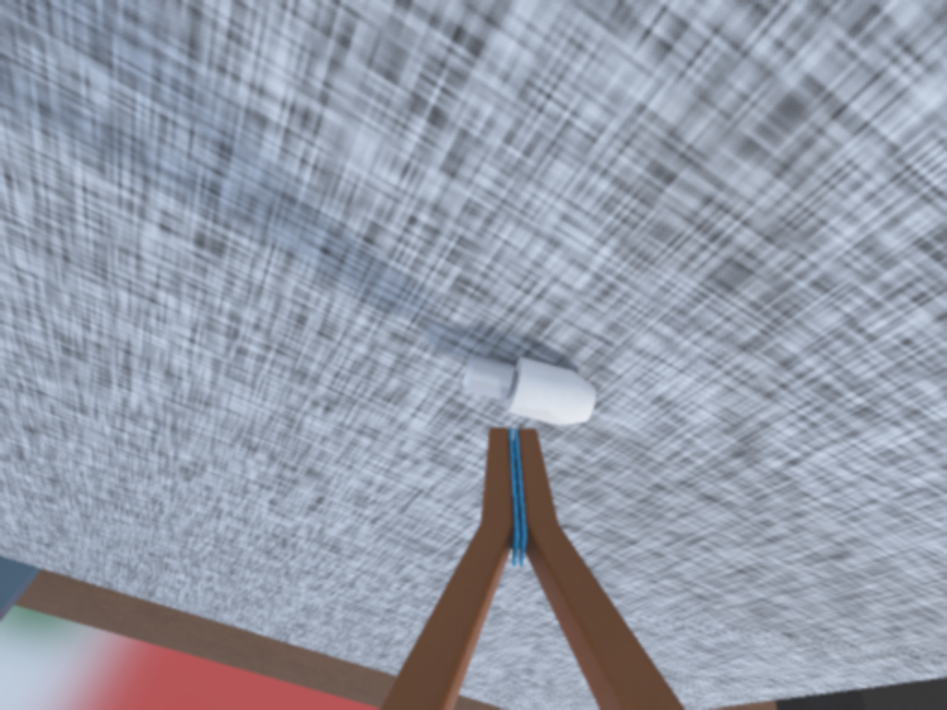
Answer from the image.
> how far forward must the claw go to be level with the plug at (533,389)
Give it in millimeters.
14 millimeters
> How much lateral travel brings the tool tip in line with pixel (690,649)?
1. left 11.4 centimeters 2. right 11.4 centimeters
2
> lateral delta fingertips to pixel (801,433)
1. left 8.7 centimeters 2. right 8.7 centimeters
2
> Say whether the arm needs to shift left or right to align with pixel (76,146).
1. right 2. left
2
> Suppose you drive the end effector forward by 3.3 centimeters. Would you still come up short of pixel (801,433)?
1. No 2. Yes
1
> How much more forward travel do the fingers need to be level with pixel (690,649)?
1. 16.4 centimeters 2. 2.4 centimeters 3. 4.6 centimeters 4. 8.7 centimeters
3
